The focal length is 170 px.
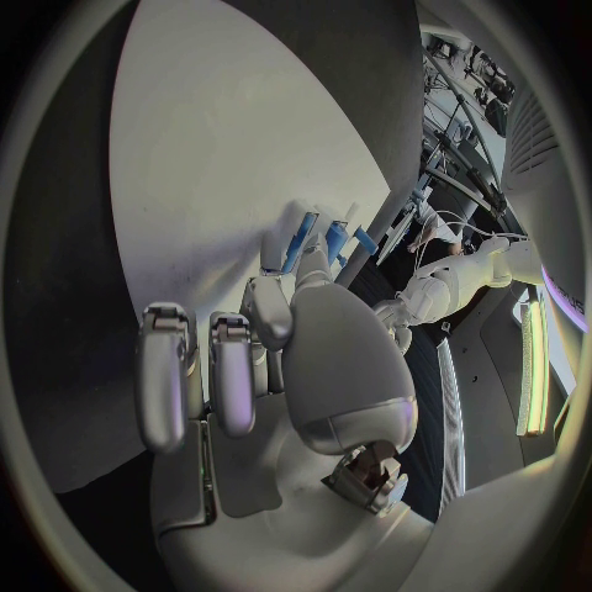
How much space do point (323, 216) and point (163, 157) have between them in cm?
11.9

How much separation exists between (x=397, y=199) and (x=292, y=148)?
0.460m

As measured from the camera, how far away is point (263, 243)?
12.0cm

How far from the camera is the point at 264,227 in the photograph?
0.115m

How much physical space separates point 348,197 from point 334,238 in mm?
59

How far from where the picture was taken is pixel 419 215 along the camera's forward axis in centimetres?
108.6

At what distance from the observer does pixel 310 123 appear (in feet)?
0.268

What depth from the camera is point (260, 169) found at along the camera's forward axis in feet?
0.272

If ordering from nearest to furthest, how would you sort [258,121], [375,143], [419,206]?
[258,121], [375,143], [419,206]

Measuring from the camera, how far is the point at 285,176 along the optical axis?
0.098 m

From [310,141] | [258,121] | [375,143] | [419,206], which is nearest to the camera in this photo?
[258,121]

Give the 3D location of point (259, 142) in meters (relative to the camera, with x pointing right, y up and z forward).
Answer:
(-0.017, 0.064, 0.071)

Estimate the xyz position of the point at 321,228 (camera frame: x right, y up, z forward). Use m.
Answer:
(0.026, 0.047, 0.140)

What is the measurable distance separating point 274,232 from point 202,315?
7.9 cm

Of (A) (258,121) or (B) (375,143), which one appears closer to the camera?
(A) (258,121)

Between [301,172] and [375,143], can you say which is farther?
[375,143]

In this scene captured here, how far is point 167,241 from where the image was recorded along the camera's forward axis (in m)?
0.068

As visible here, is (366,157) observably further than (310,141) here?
Yes

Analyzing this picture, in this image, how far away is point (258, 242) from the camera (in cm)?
12.0

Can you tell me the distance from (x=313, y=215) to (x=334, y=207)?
0.054 metres

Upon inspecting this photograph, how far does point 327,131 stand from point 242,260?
0.324 feet

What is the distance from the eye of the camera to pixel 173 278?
0.084 metres

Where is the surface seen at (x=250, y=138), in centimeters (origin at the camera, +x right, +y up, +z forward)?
(-2.0, 6.3, 6.7)
